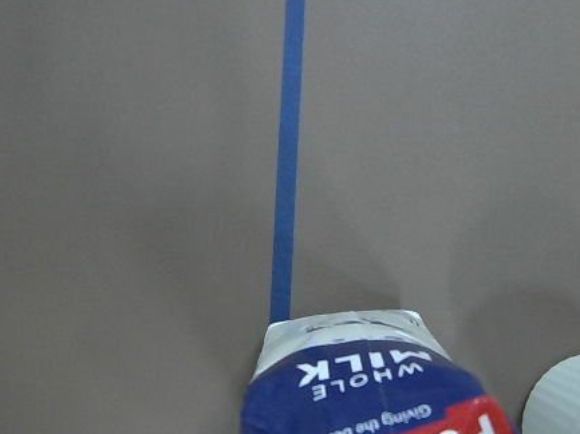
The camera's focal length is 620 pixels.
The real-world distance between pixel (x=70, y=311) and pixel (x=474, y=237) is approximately 204mm.
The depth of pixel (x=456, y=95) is 322mm.
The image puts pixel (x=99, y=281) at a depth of 311mm.
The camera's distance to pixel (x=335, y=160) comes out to 318mm.
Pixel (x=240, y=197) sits 315mm from the camera.
